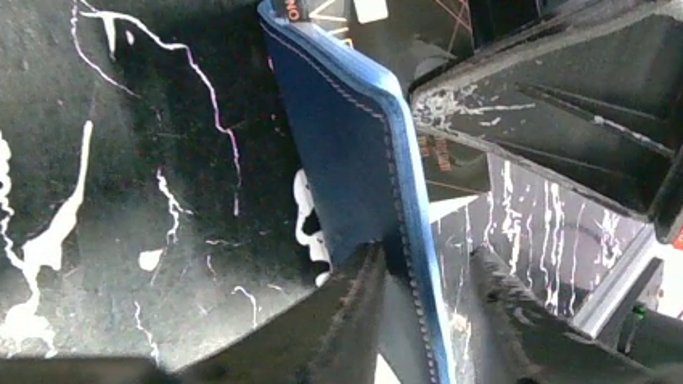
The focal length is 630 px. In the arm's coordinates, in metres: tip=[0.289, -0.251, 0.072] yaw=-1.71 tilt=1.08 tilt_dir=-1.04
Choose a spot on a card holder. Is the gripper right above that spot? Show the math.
Card holder: at (349, 111)
Going straight down, the gripper lands at: (246, 208)
Error right in the picture ≈ -0.012 m (measured parallel to the ground, though from here the point appears right of the landing spot)
Error up in the picture ≈ 0.036 m
Picture right, in the arm's axes = (cos(yaw), sin(yaw)) = (cos(-1.71), sin(-1.71)) = (-0.139, -0.990)
Picture up, in the arm's axes = (-sin(yaw), cos(yaw)) = (0.990, -0.139)
Move = error right · picture right + error up · picture up = -0.012 · (-0.139, -0.990) + 0.036 · (0.990, -0.139) = (0.037, 0.007) m
New position = tip + move = (0.289, -0.251) + (0.037, 0.007) = (0.326, -0.244) m
Distance to move = √(0.037² + 0.007²) = 0.038 m
Lined up (within 0.02 m)? 0.038 ≥ 0.02, so no
